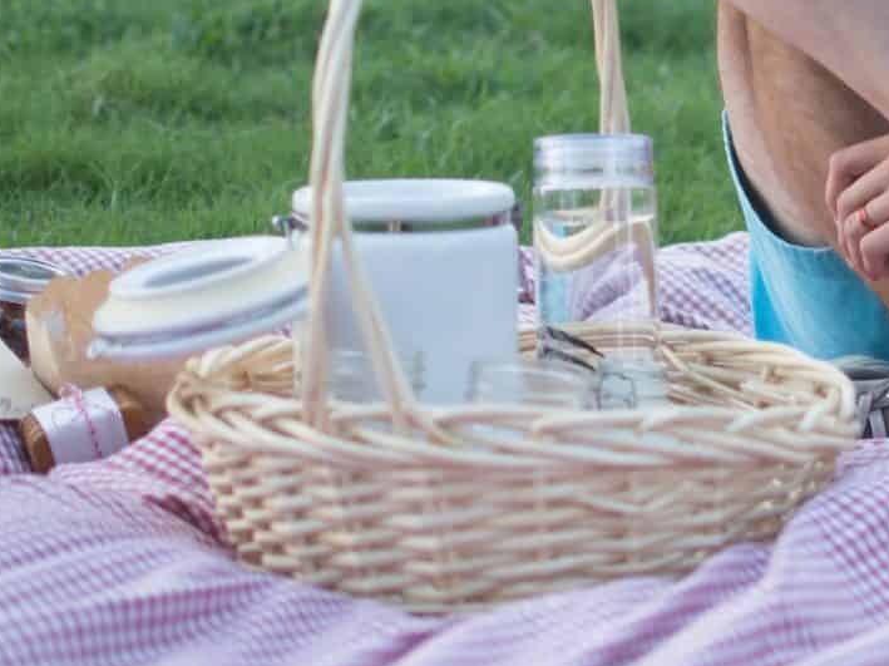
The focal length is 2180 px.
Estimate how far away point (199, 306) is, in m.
1.964
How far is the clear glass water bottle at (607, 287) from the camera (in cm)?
230.1
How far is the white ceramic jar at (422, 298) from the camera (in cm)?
203.1
